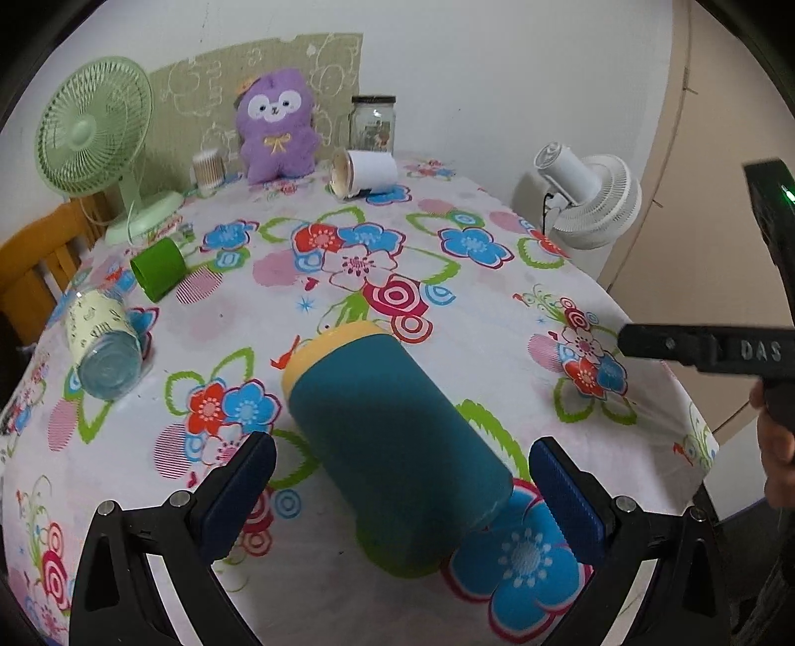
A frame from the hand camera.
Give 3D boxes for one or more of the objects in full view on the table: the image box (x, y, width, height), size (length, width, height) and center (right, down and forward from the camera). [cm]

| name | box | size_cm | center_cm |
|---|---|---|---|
| teal cylindrical container | [283, 322, 229, 255] | [10.5, 6.2, 5.7] | [-0.7, 5.9, 12.7] |

